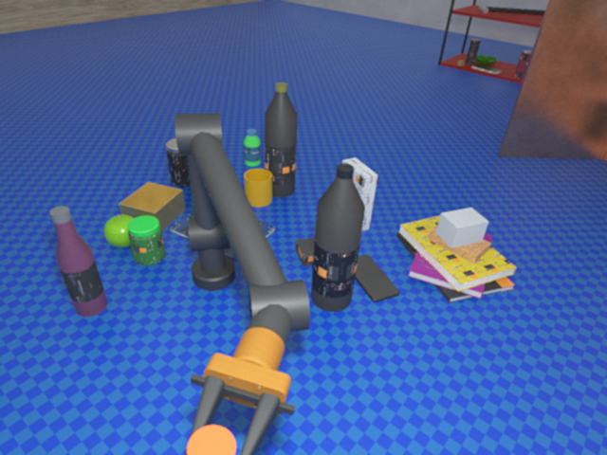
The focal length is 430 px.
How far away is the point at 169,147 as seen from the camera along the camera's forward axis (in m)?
1.20

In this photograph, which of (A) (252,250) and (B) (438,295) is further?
(B) (438,295)

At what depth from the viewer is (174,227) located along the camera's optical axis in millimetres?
1094

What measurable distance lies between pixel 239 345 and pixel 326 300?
37.3cm

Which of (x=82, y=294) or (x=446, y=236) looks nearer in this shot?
(x=82, y=294)

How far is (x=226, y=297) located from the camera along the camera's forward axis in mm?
915

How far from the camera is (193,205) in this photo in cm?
83.8

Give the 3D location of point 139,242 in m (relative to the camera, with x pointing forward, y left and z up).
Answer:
(0.937, 0.354, -0.032)

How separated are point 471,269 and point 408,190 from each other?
16.74 inches

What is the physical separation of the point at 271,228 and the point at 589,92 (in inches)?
44.65

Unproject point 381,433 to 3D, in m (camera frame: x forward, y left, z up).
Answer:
(0.686, -0.124, -0.326)

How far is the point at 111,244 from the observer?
1.01m

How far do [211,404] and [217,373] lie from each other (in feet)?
0.12

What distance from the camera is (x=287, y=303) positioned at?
583 mm

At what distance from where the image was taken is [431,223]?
1.08 metres

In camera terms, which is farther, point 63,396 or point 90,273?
point 90,273

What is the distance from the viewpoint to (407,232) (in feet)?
3.45
